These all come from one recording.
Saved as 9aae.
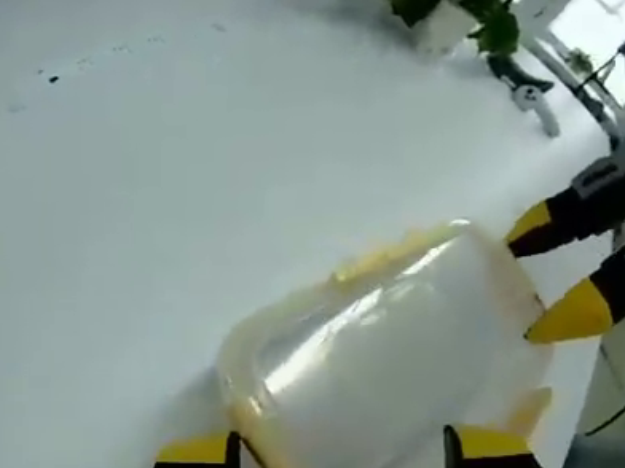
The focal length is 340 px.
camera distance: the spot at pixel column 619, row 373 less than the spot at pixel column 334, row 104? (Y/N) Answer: N
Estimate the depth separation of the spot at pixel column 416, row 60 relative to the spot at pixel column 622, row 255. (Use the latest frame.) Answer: roughly 37.5 cm
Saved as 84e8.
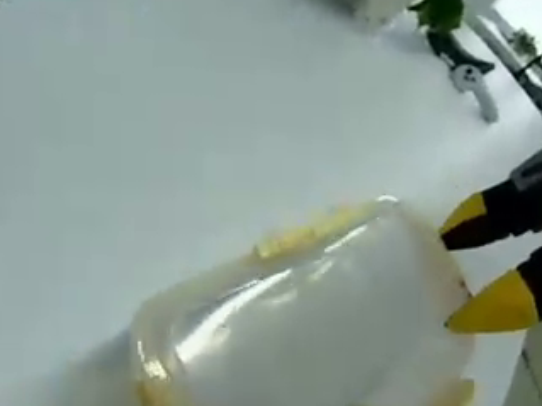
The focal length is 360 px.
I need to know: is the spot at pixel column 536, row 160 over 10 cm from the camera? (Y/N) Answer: Y
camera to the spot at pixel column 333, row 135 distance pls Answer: roughly 33.2 cm
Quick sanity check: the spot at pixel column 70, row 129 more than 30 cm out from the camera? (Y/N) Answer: N
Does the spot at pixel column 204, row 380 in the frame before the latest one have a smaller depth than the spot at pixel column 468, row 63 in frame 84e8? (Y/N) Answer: Y
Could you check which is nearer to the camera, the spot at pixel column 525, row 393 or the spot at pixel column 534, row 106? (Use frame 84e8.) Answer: the spot at pixel column 534, row 106
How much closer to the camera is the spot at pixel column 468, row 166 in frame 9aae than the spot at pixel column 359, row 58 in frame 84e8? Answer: 9.8 cm
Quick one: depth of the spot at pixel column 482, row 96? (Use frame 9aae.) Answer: roughly 51.4 cm
